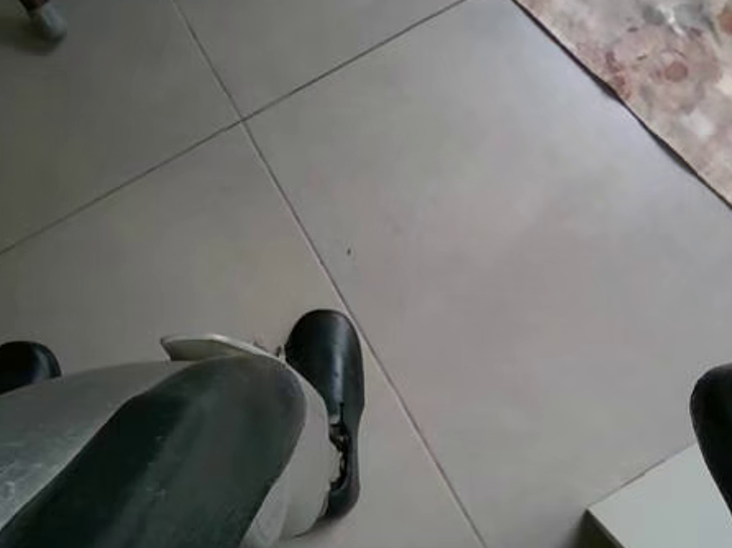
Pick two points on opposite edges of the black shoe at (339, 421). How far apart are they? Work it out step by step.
Actual span ≈ 18.2 cm
Edge pixels: (313, 311), (357, 494)
Span in pixels = √((357 - 313)² + (494 - 311)²) = 188 px
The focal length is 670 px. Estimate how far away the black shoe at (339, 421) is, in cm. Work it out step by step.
Distance = focal length · actual span / span in pixels = 670 · 18.2 / 188 = 64.9 cm
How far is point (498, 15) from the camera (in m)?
0.671
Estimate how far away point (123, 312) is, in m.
0.654
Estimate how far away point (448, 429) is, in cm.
66.1
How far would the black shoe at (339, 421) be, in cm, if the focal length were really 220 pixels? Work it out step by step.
Distance = focal length · actual span / span in pixels = 220 · 18.2 / 188 = 21.3 cm
